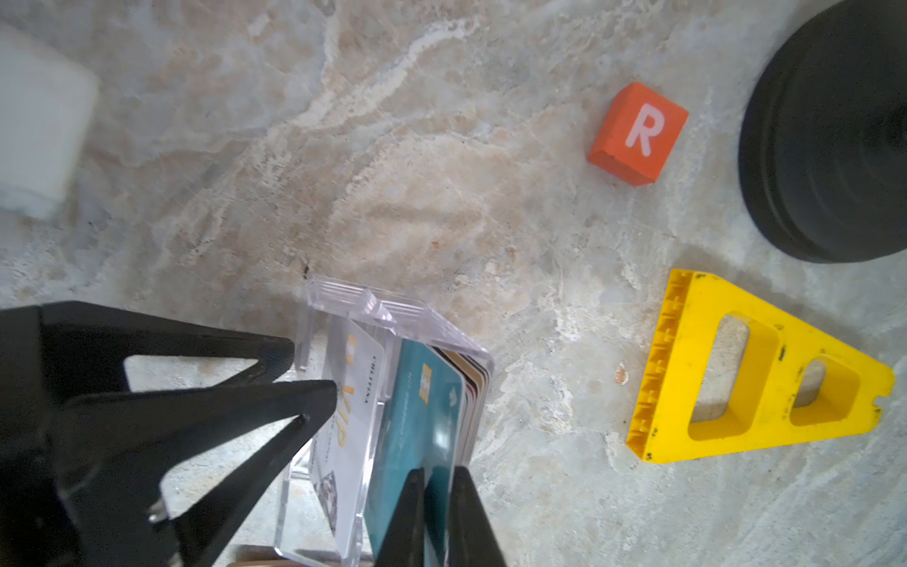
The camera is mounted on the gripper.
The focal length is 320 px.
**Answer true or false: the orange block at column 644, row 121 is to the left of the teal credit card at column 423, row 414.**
false

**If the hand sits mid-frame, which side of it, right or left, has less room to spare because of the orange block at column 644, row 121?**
right

